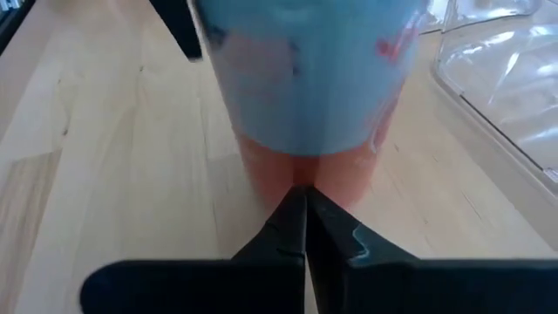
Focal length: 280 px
How far away does the surface at <307, 205> sit from the point where this was shot? No need to be exact.
9 cm.
How far into the scene is the surface at <527, 114>, counting from the camera? No need to be exact.
17 cm.
Which is nearer to us in this shot, the surface at <86, 25> or the surface at <180, 183>?
The surface at <180, 183>.
Say the depth of the surface at <203, 121>. No need to be exact.
20 cm.
From the viewpoint of this shot, is the surface at <462, 181> under 40 cm away? Answer yes or no.
Yes.
Camera-to-surface at <518, 219> range? No need to be exact.
14 cm.
